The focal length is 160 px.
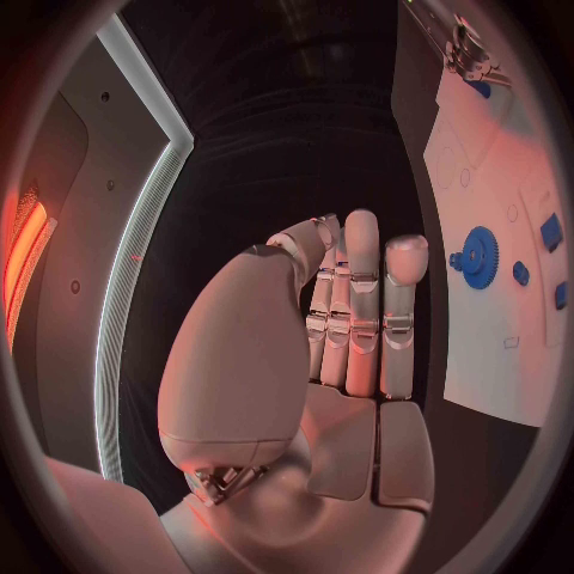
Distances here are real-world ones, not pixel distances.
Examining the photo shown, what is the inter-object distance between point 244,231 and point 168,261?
1.876 ft

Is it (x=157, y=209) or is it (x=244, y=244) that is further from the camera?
(x=157, y=209)

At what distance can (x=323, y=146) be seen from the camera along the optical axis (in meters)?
0.79

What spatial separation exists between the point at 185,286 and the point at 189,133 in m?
1.52

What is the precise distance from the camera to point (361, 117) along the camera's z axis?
0.78 meters

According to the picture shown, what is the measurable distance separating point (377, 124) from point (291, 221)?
0.82m

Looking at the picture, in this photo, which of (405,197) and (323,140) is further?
(323,140)

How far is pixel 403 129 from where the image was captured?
347 mm

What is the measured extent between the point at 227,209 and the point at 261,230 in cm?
27.5

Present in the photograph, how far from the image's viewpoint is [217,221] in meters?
0.83

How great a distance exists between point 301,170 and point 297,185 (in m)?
0.10

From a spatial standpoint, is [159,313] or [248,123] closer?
[159,313]

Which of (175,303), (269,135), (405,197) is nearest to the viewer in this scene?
(405,197)

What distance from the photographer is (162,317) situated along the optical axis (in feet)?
2.43

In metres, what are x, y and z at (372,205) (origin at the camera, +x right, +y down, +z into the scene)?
(0.370, -0.295, 0.628)

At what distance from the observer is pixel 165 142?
1.04 metres

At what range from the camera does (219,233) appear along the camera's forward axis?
794mm

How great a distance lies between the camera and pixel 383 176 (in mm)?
650

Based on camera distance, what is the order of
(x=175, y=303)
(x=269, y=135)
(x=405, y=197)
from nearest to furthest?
(x=405, y=197) < (x=175, y=303) < (x=269, y=135)

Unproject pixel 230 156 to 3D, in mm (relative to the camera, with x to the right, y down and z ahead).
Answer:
(-444, -784, 1000)

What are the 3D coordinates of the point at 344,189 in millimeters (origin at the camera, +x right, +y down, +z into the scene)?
(261, -371, 681)

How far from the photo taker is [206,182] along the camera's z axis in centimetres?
98.6

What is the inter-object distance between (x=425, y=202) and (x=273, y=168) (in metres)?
0.80
